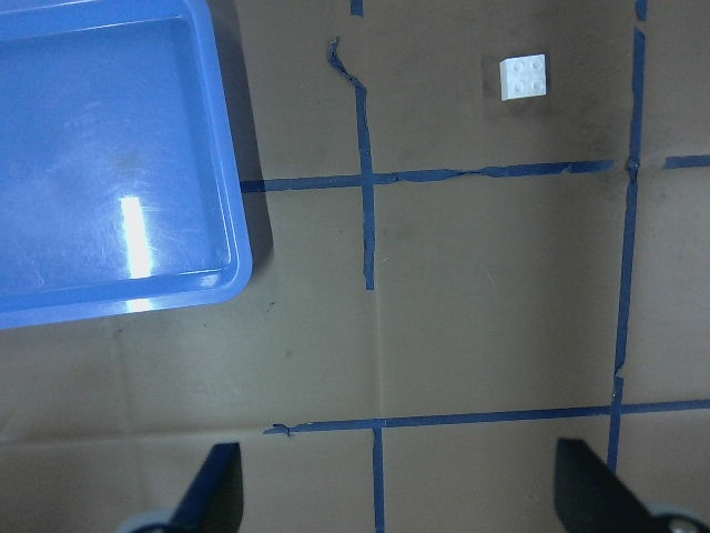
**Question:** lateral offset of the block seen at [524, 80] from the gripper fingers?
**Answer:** right 12.5 cm

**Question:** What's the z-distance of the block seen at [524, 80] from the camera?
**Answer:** 42.3 cm

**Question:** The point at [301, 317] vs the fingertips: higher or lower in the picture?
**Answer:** higher

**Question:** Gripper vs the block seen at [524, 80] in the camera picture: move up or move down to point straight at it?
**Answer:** up

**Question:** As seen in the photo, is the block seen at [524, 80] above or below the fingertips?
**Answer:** above

